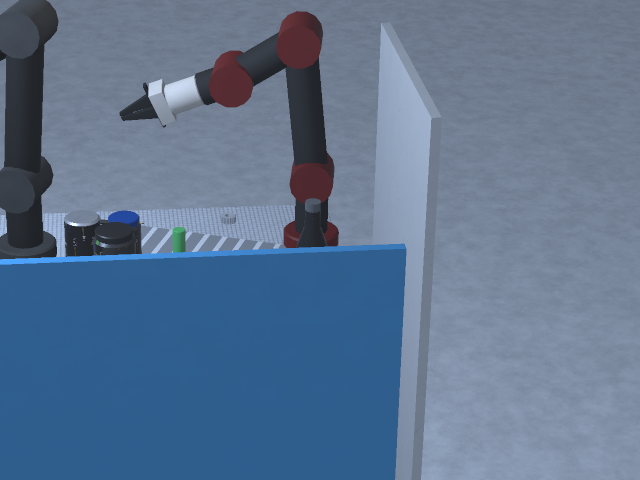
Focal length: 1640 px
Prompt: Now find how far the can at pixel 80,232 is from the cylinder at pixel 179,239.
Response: approx. 0.22m

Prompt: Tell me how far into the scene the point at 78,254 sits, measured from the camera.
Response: approx. 3.37m

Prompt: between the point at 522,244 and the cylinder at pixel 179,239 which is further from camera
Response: the point at 522,244

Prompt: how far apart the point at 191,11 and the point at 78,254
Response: approx. 4.08m

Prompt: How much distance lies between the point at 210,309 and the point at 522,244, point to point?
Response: approx. 2.57m

